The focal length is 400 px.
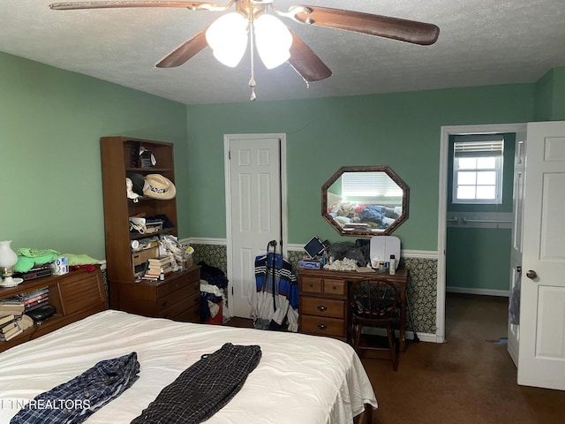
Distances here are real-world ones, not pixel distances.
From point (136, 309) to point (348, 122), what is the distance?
2635 mm

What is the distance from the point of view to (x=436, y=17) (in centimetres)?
199

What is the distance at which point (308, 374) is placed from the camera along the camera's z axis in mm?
1885

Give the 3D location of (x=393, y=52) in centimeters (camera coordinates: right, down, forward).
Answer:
(72, -103, 258)

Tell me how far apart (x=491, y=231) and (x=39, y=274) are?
5.10m

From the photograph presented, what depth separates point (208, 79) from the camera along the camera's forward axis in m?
3.25

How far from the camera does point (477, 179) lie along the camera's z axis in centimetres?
536

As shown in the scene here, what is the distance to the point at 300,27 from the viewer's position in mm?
2113

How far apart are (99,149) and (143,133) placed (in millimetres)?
593

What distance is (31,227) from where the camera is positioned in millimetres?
2709

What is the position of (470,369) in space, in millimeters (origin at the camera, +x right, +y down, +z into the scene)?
(1574, 1322, 3344)

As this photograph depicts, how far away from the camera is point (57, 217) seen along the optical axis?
2918mm

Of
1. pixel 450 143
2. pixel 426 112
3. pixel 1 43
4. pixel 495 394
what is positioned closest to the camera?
pixel 1 43

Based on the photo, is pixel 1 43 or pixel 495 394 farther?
pixel 495 394

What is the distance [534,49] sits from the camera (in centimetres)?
251

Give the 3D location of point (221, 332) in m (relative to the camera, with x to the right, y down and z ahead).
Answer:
(-0.37, 0.73, 2.42)

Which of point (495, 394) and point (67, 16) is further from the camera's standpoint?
point (495, 394)

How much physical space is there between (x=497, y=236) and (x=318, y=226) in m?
2.65

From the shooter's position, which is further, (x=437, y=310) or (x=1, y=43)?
(x=437, y=310)

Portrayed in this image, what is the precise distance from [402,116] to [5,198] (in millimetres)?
3315

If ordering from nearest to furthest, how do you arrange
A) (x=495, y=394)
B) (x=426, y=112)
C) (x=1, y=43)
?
(x=1, y=43) → (x=495, y=394) → (x=426, y=112)

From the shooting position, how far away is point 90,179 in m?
3.19

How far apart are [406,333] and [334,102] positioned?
2.42 metres
